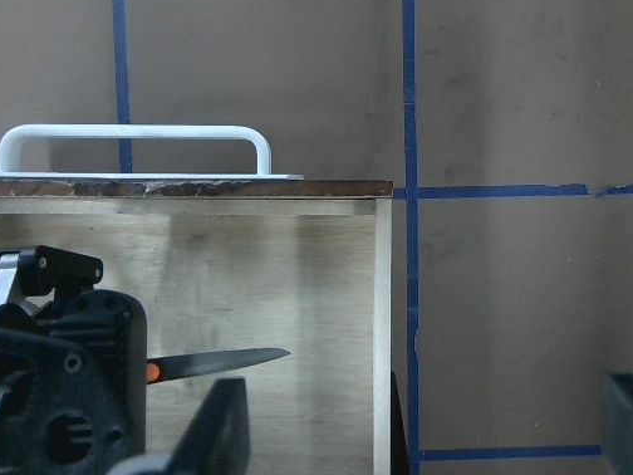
Query: Operator check: the handle at [15, 138] left or right of TCP? Tell me briefly.
Result: Left, I think.
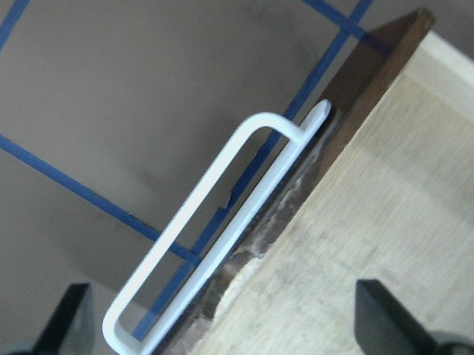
Query: Operator check: the handle at [117, 336] left or right of TCP? Tell me briefly.
Result: Left, I think.
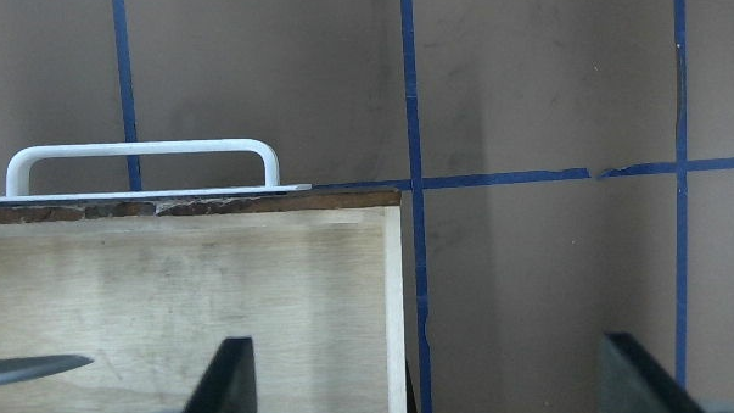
Query: Operator check: the handle at [18, 169] left or right of TCP? Tell me briefly.
Result: Left, I think.
